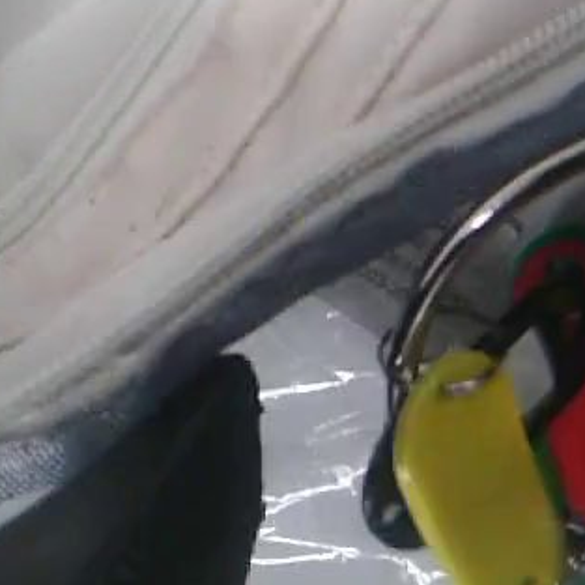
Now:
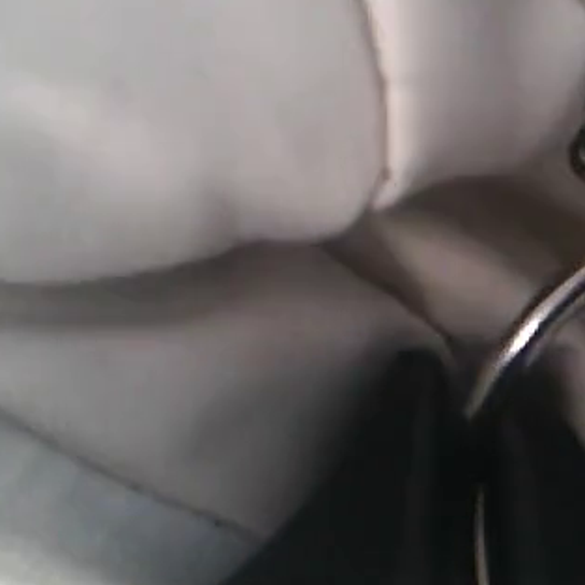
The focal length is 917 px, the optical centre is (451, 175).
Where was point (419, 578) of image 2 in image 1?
on the gripper
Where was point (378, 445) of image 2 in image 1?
on the gripper
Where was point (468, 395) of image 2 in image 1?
on the gripper
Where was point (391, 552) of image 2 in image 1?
on the gripper
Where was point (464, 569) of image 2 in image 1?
on the gripper
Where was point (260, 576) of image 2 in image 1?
on the gripper
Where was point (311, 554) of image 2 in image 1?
on the gripper
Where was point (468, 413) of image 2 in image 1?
on the gripper
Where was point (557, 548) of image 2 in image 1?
on the gripper
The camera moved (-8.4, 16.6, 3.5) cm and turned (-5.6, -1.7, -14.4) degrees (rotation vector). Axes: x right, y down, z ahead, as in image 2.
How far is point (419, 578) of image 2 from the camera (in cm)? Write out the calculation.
In image 1: it moves with the camera, so can't triangulate
Estimated depth ≈ 7.3 cm
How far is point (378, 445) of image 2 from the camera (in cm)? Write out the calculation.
In image 1: it moves with the camera, so can't triangulate
Estimated depth ≈ 9.1 cm
